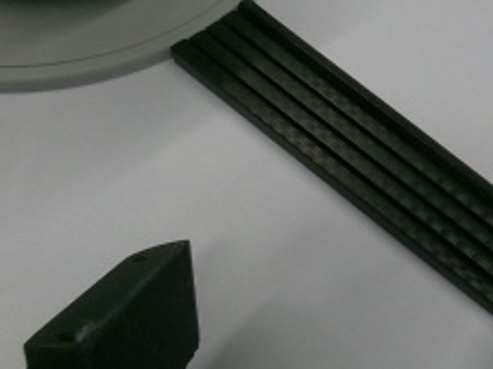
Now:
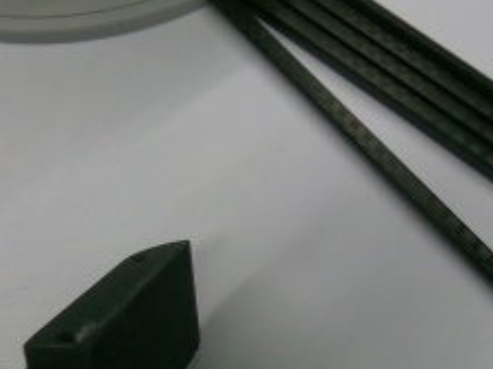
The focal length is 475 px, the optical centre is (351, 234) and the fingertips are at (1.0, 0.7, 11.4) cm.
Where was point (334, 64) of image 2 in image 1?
[292, 124]
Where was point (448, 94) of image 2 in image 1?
[399, 160]
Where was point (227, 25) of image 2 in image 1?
[194, 77]
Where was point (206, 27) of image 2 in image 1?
[172, 78]
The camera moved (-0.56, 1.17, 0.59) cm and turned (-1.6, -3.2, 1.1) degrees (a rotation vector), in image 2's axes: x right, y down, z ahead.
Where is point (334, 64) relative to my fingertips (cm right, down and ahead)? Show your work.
In image 1: (292, 124)
Lens distortion: small
With the camera's turn undone = (292, 124) rotated by (1.6, 3.2, -1.1) degrees = (316, 111)
Parallax in y = 111 - 64 = 47 px
Pixels from centre = 111 - 234 = -123 px
Depth = (focal length · move down - pixels from centre · move ahead) / parallax = (475 · 1.17 - (-123) · 0.59) / 47 = (555.75 - (-72.57)) / 47 = 628.32 / 47 = 13.4 cm
Right of the camera = (x - centre x) · depth / focal length = (334 - 351) · 13.4 / 475 = -0.5 cm
Down from the camera = (y - centre y) · depth / focal length = (64 - 234) · 13.4 / 475 = -4.8 cm
Offset = (right, down, depth) - fingertips = (-0.5, -4.8, 13.4) - (1.0, 0.7, 11.4) = (-1.5, -5.5, 2.0) cm
Between the fingers? no
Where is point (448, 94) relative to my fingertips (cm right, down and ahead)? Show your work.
In image 1: (399, 160)
Lens distortion: small
With the camera's turn undone = (399, 160) rotated by (1.6, 3.2, -1.1) degrees = (425, 145)
Parallax in y = 145 - 94 = 51 px
Pixels from centre = 145 - 234 = -89 px
Depth = (focal length · move down - pixels from centre · move ahead) / parallax = (475 · 1.17 - (-89) · 0.59) / 51 = (555.75 - (-52.51)) / 51 = 608.26 / 51 = 11.9 cm
Right of the camera = (x - centre x) · depth / focal length = (448 - 351) · 11.9 / 475 = 2.4 cm
Down from the camera = (y - centre y) · depth / focal length = (94 - 234) · 11.9 / 475 = -3.5 cm
Offset = (right, down, depth) - fingertips = (2.4, -3.5, 11.9) - (1.0, 0.7, 11.4) = (1.4, -4.2, 0.5) cm
Between the fingers? no
